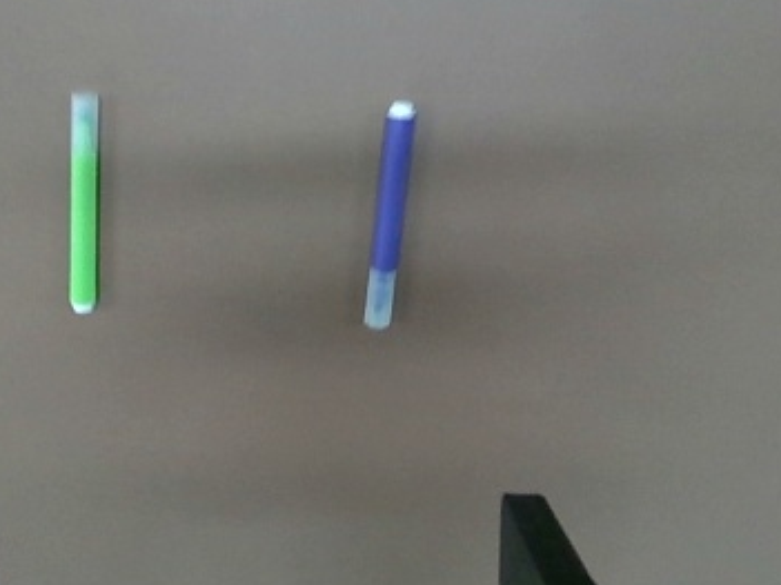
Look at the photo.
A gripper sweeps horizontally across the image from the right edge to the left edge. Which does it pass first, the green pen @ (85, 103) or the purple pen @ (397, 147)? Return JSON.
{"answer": "the purple pen"}
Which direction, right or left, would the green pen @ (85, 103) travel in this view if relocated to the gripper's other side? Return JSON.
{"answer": "right"}
